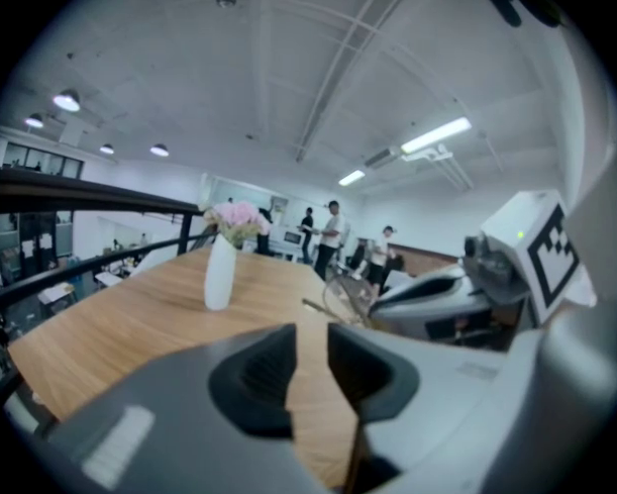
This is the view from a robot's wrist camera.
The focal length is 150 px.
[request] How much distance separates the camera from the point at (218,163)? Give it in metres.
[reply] 4.08 metres.
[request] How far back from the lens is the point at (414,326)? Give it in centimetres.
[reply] 10 centimetres.
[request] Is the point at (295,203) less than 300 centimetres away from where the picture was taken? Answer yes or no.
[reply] No.
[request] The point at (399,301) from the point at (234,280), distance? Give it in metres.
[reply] 0.59 metres.
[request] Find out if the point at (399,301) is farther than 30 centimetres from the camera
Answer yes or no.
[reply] No.
